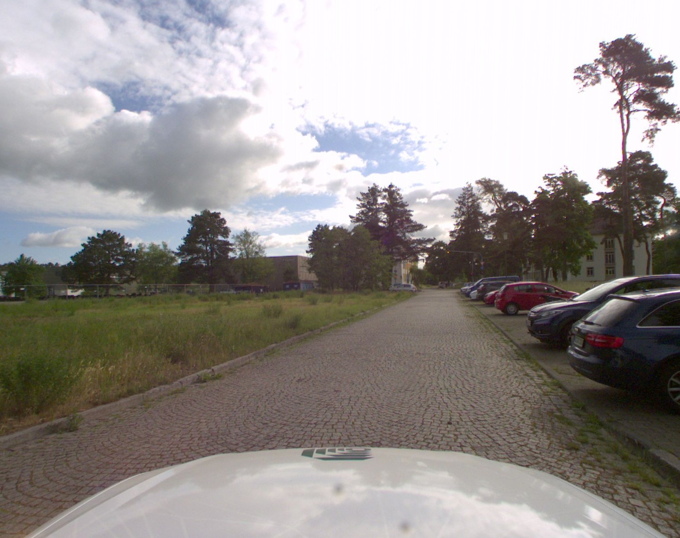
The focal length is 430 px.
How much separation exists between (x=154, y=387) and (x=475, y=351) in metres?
6.57

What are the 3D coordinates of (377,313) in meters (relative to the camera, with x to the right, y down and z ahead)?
(1.92, 2.37, 22.48)

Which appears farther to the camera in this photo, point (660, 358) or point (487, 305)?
point (487, 305)

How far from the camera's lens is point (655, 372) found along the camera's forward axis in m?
5.03

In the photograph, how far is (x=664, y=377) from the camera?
4966mm

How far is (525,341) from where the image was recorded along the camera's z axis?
10960 mm

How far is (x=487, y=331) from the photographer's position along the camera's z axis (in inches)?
530

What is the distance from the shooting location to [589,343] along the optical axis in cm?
545

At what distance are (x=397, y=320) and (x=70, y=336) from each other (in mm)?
11574

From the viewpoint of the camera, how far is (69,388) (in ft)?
18.1

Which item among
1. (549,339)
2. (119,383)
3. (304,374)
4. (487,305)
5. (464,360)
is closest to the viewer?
(119,383)

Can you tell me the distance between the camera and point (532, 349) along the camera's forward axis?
31.6 ft

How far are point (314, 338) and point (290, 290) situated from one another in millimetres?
37380

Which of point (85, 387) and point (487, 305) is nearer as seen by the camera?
point (85, 387)

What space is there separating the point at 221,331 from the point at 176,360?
2.01m

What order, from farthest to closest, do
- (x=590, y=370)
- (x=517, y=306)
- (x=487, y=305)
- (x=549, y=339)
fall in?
(x=487, y=305)
(x=517, y=306)
(x=549, y=339)
(x=590, y=370)

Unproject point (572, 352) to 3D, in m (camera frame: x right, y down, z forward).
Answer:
(3.24, 1.15, 5.98)

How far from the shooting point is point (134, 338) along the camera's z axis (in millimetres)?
9310

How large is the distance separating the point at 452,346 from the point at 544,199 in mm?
54348

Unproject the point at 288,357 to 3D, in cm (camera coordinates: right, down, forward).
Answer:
(-114, 194, 928)

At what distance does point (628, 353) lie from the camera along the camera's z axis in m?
5.13

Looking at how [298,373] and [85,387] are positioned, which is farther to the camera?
[298,373]

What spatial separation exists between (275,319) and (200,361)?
20.8 feet
